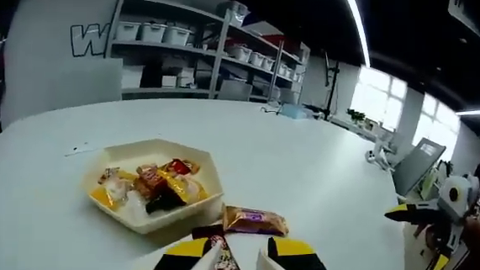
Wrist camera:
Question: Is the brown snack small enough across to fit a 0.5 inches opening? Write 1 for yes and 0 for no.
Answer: 0

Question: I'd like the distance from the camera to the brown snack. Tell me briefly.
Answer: Approximately 8.0 inches.

